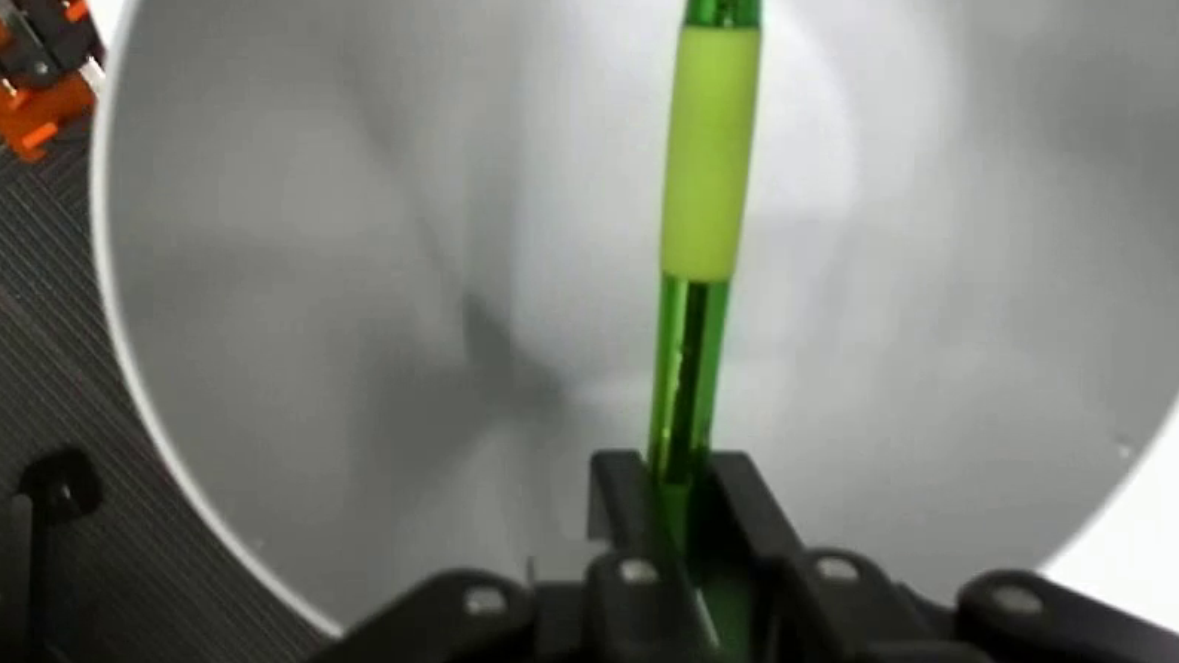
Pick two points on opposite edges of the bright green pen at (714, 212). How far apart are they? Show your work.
True size ≈ 1.1 cm
Edges: (663, 207), (743, 215)
Size in pixels = √((743 − 663)² + (215 − 207)²) = 80 px
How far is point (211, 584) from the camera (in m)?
1.12
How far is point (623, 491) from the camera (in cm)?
15.2
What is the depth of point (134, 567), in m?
1.11
